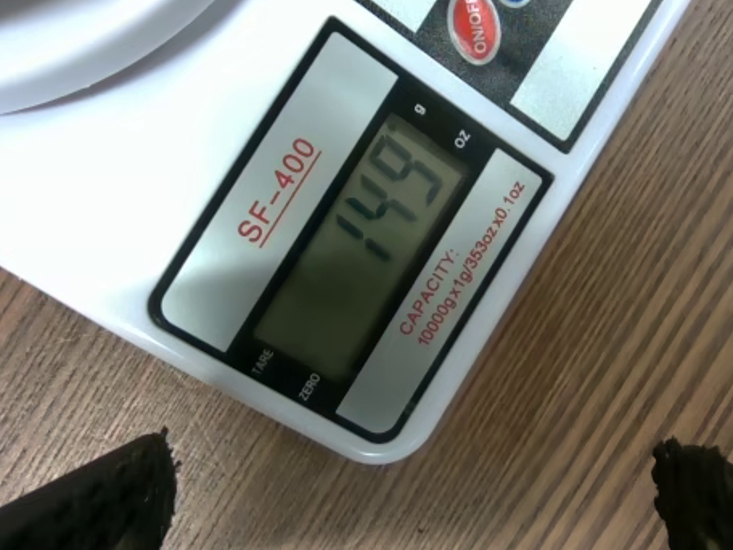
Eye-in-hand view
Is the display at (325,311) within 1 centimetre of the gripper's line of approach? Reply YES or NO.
NO
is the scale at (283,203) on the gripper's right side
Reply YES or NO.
NO
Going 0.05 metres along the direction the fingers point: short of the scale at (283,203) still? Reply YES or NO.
NO
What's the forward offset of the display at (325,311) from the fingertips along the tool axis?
Approximately 0.8 inches.
